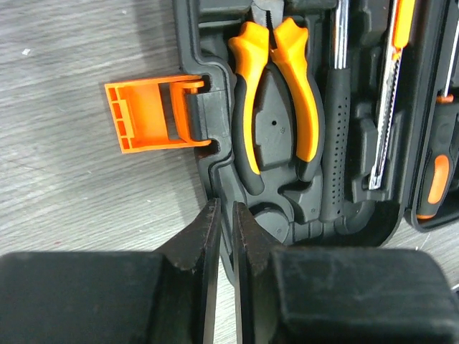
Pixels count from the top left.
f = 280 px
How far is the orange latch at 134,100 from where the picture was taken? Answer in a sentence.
In camera coordinates, the orange latch has a depth of 14.3 cm.

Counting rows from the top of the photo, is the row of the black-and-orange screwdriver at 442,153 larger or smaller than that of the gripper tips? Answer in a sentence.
The row number is smaller for the black-and-orange screwdriver at 442,153.

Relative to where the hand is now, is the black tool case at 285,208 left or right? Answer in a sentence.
Relative to my fingers, the black tool case is on my right.

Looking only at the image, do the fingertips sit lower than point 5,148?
Yes.

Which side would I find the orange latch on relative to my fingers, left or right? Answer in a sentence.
Aligning the TCP with the orange latch requires a shift to the left.

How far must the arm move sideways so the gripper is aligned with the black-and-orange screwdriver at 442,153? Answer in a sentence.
The left/right gap between the gripper fingers and the black-and-orange screwdriver at 442,153 measures 15.6 cm right.

